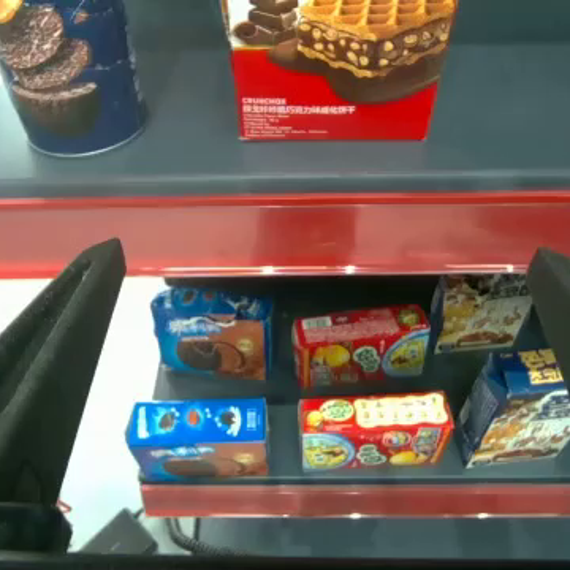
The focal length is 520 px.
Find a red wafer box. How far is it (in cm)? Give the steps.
Pixel: (364, 429)
Edge pixels: (302, 436), (454, 427)
Span in pixels = sqrt((454 - 302)**2 + (436 - 427)**2) = 152 px
Actual span ~ 15.3 cm
Depth = focal length * actual span / span in pixels = 520 * 15.3 / 152 = 52.3 cm
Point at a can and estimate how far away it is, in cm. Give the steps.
Pixel: (57, 40)
Edge pixels: (6, 82), (133, 56)
Span in pixels = sqrt((133 - 6)**2 + (82 - 56)**2) = 130 px
Actual span ~ 6.2 cm
Depth = focal length * actual span / span in pixels = 520 * 6.2 / 130 = 24.8 cm
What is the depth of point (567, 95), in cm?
29.5
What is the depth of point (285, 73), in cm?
24.8
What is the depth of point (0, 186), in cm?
26.2
